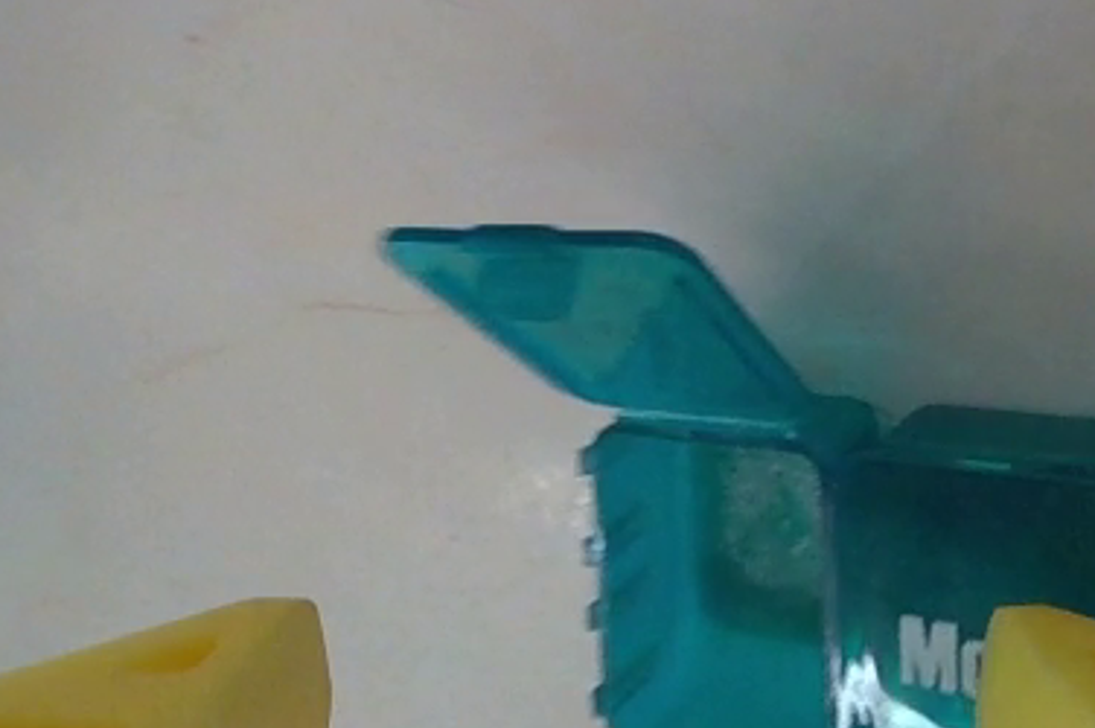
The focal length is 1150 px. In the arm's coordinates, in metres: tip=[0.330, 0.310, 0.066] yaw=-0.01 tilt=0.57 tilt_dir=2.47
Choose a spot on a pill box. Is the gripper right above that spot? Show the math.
Pill box: pixel (994, 569)
Where the gripper would land: (766, 549)
Error right in the image ≈ 0.022 m
Error up in the image ≈ 0.003 m
Image right, in the arm's axes = (cos(yaw), sin(yaw)) = (cos(-0.01), sin(-0.01)) = (1.000, -0.010)
Image up, in the arm's axes = (-sin(yaw), cos(yaw)) = (0.010, 1.000)
Move = error right × image right + error up × image up = 0.022 × (1.000, -0.010) + 0.003 × (0.010, 1.000) = (0.022, 0.003) m
New position = tip + move = (0.330, 0.310) + (0.022, 0.003) = (0.352, 0.313) m
Distance to move = √(0.022² + 0.003²) = 0.022 m
Lined up (within 0.02 m)? 0.022 ≥ 0.02, so no
